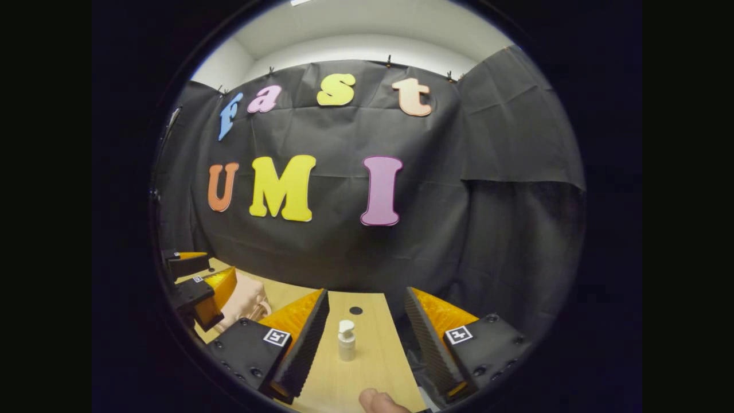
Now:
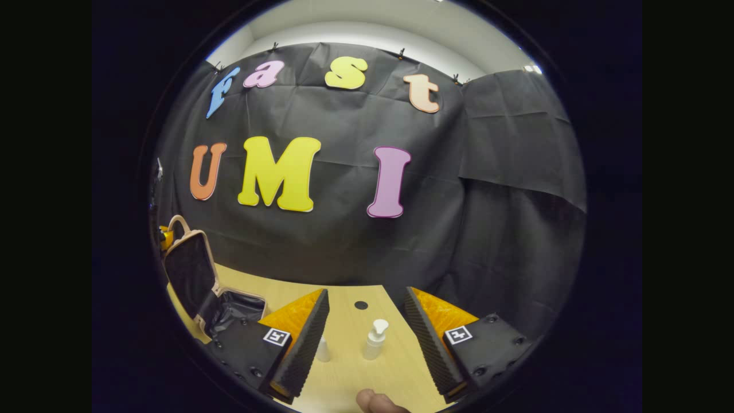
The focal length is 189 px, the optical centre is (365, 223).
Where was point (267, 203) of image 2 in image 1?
[273, 214]
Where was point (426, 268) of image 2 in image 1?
[429, 277]
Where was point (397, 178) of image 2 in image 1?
[389, 186]
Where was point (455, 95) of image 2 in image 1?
[449, 93]
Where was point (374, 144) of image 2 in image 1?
[365, 155]
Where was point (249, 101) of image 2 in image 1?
[254, 125]
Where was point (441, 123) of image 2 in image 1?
[435, 124]
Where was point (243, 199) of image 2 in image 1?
[254, 211]
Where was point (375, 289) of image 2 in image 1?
[377, 296]
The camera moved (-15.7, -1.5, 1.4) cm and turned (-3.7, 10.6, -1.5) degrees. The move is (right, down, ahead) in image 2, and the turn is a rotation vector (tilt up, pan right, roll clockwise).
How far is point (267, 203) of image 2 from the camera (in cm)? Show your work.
Match in image 1: (273, 214)
Lens distortion: too large to triangulate
Estimated depth ≈ 64.8 cm
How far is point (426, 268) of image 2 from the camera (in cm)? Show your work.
Match in image 1: (429, 277)
Lens distortion: too large to triangulate
Estimated depth ≈ 87.4 cm
